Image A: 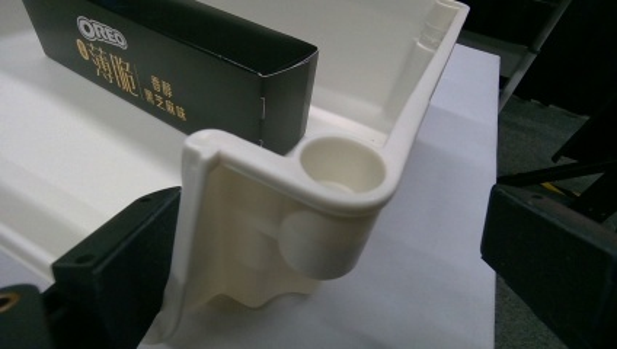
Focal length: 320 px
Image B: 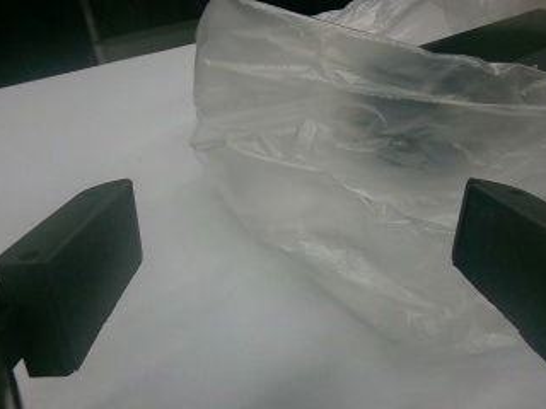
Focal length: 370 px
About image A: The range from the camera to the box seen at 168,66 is 15.4 centimeters.
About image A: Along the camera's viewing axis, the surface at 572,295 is 6.3 centimeters out.
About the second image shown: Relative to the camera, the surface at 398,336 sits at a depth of 15.0 centimeters.
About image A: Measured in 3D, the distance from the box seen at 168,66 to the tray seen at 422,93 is 12.6 centimeters.
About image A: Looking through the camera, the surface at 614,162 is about 112.5 centimeters away.
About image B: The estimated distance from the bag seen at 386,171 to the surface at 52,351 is 12.9 centimeters.
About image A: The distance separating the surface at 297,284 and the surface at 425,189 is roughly 10.3 centimeters.
